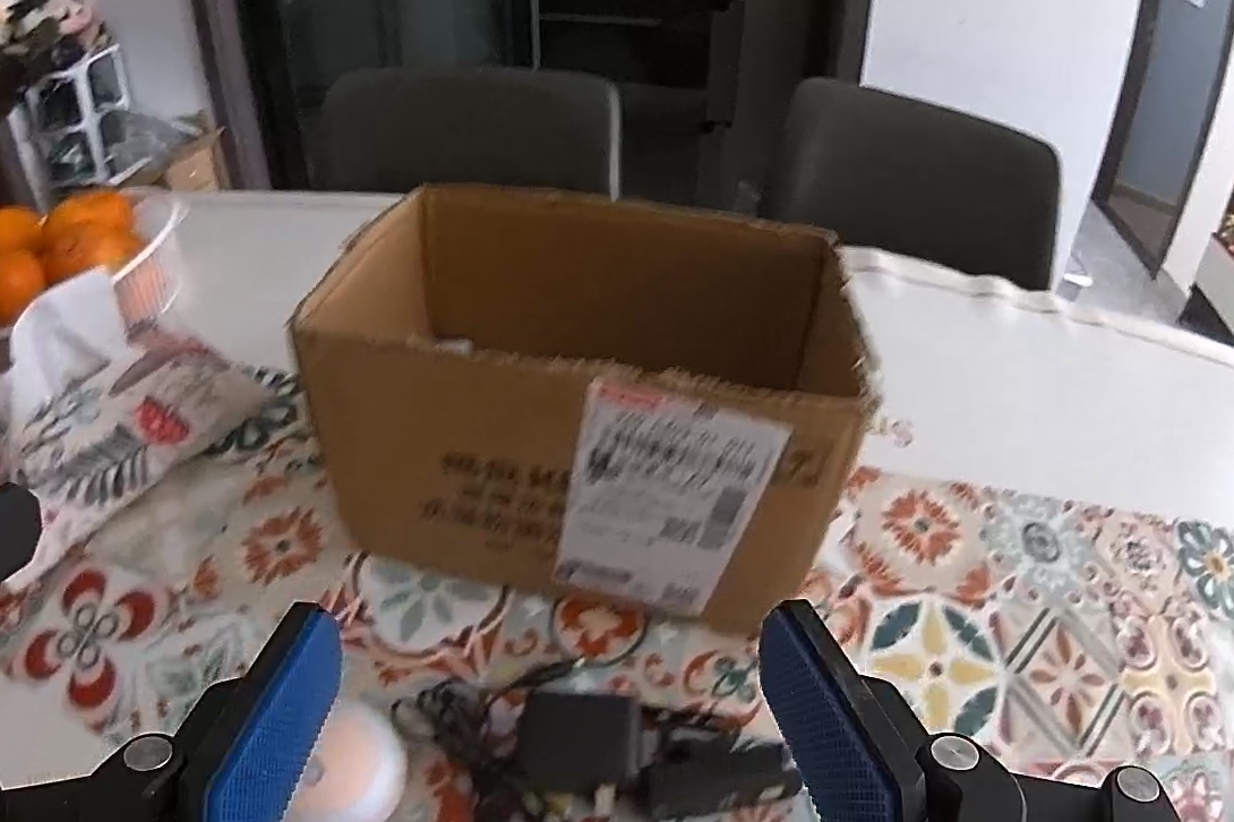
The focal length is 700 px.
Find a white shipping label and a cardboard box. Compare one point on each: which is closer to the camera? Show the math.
White shipping label: pixel (667, 479), depth ≈ 27.4 cm
Cardboard box: pixel (466, 326), depth ≈ 43.2 cm
Comparison: 27.4 < 43.2
Answer: white shipping label
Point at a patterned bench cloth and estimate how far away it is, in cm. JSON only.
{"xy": [1082, 638], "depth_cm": 31.4}
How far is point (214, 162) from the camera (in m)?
1.673
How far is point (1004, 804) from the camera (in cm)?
6.2
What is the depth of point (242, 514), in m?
0.405
